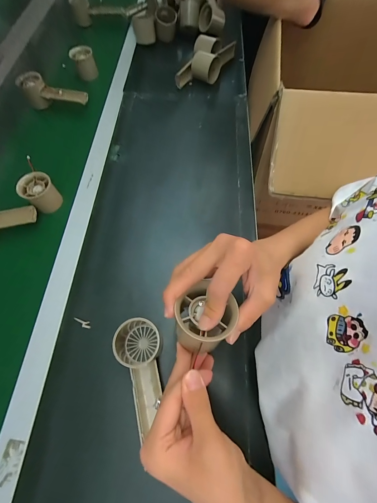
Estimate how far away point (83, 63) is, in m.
0.574
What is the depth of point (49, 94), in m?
0.515
